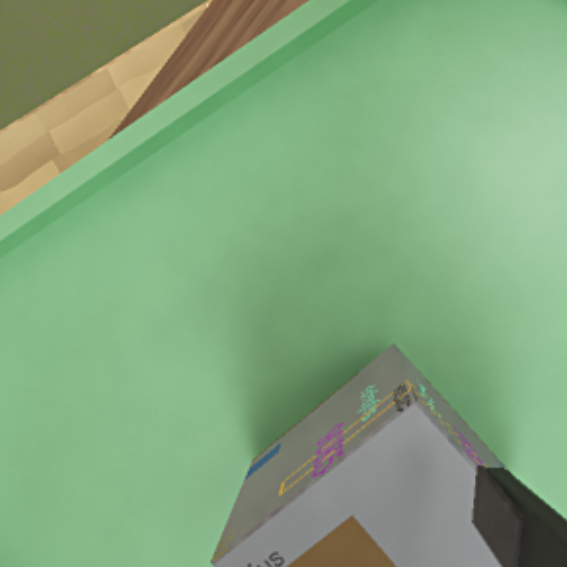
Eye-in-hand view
Gripper-view vertical move to the box at (375, 554)	down
finger alignment to the tray at (262, 273)	2.1 cm right / 0.8 cm up
distance, fingertips to the point at (332, 36)	16.1 cm
